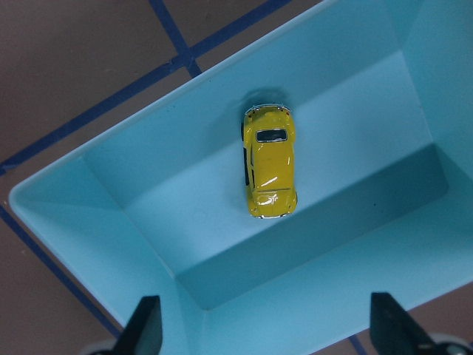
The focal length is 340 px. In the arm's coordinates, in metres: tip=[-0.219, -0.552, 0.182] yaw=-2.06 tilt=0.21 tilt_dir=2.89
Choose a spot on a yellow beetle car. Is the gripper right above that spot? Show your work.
Yellow beetle car: pixel (268, 131)
Where the gripper would land: (240, 177)
Offset right in the image ≈ 0.023 m
Offset up in the image ≈ 0.051 m
Image right, in the arm's axes = (cos(yaw), sin(yaw)) = (cos(-2.06), sin(-2.06)) = (-0.470, -0.883)
Image up, in the arm's axes = (-sin(yaw), cos(yaw)) = (0.883, -0.470)
Move = offset right * image right + offset up * image up = 0.023 * (-0.470, -0.883) + 0.051 * (0.883, -0.470) = (0.034, -0.044) m
New position = tip + move = (-0.219, -0.552) + (0.034, -0.044) = (-0.185, -0.596) m
Distance to move = sqrt(0.034^2 + (-0.044)^2) = 0.056 m
Lined up (within 0.02 m)? 0.056 >= 0.02, so no
